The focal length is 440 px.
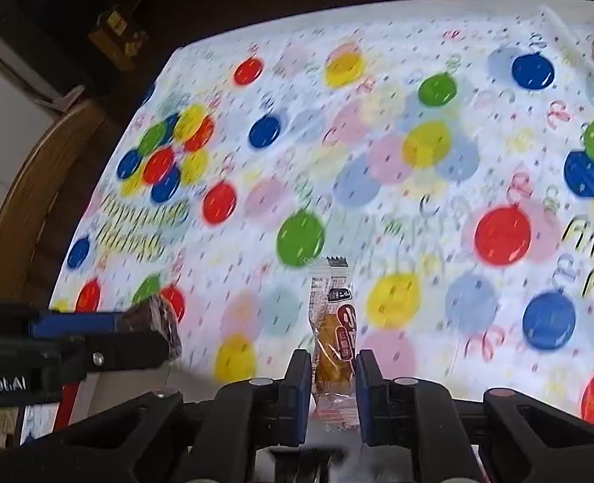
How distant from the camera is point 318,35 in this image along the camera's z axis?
0.487 m

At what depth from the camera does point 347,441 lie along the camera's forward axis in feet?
0.927

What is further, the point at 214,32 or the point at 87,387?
the point at 214,32

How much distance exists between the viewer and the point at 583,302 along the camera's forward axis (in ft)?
0.847

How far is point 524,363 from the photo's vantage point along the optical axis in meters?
0.261

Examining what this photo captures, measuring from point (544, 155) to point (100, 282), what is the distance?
46.0cm

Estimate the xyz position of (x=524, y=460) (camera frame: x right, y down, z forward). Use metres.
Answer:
(0.036, 0.036, 0.058)

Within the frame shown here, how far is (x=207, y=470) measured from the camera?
0.060 metres

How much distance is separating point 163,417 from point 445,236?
0.937 ft

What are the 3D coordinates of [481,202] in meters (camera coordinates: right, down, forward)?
(0.144, -0.031, 0.323)

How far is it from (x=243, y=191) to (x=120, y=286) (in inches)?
6.55

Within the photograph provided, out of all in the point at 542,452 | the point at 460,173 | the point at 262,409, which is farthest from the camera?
the point at 460,173

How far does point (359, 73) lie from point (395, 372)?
0.301m

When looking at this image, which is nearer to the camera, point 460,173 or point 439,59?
point 460,173

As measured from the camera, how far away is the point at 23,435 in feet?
1.384

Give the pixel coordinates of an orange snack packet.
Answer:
[335, 346]

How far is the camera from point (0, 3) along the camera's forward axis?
61.54 inches

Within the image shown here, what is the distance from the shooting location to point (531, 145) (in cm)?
32.3
